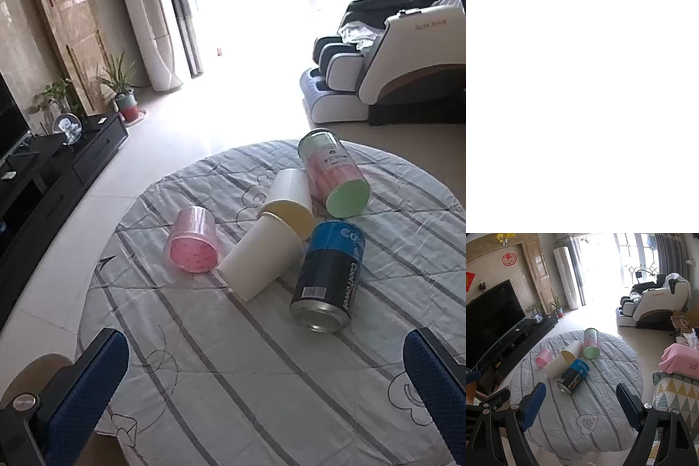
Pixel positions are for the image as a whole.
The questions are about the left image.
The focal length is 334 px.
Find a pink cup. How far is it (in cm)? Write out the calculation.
Location: (194, 242)
Opposite edges: (193, 205), (193, 273)
Span in the image = 273 - 205 = 68 px
True span ≈ 8.8 cm
Depth = focal length × true span / span in the image = 334 × 8.8 / 68 = 43.2 cm
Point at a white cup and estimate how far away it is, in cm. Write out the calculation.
Location: (257, 257)
Opposite edges: (225, 280), (293, 229)
Span in the image = √((293 - 225)² + (280 - 229)²) = 85 px
True span ≈ 9.5 cm
Depth = focal length × true span / span in the image = 334 × 9.5 / 85 = 37.3 cm
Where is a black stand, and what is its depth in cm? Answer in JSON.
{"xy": [41, 188], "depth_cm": 144.3}
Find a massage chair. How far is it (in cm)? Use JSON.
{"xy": [422, 47], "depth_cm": 137.8}
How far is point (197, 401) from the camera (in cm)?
31.4
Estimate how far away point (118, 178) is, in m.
1.832
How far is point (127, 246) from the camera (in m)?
0.471
